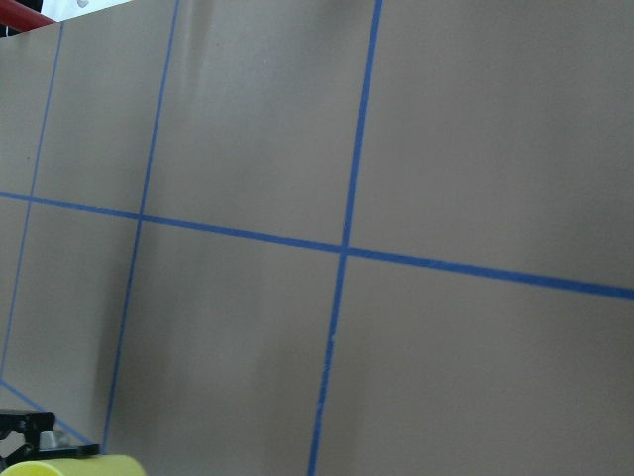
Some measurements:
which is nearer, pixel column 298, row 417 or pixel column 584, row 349 pixel column 584, row 349
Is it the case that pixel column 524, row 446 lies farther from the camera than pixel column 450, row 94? no
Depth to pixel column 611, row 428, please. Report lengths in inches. roughly 14 inches
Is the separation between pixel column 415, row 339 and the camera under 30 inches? yes
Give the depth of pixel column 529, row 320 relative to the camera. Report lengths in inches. roughly 16 inches
